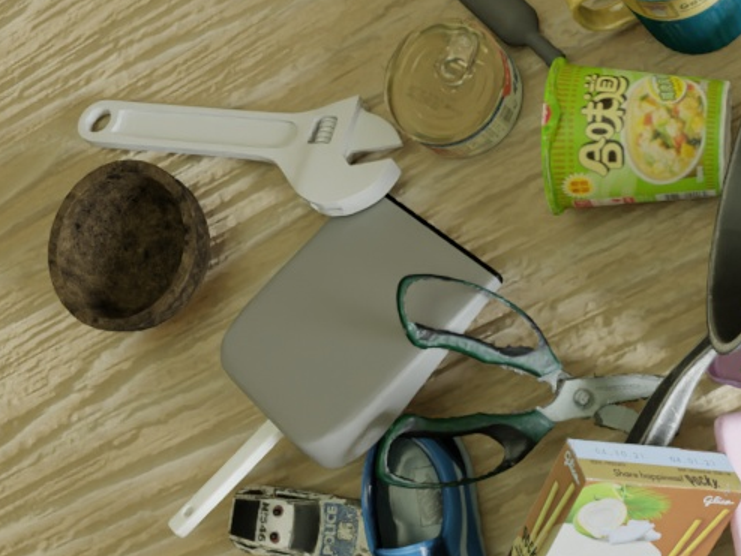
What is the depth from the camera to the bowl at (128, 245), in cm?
97.9
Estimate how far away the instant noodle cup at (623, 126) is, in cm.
85.1
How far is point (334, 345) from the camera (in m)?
0.877
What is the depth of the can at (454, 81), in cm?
92.0
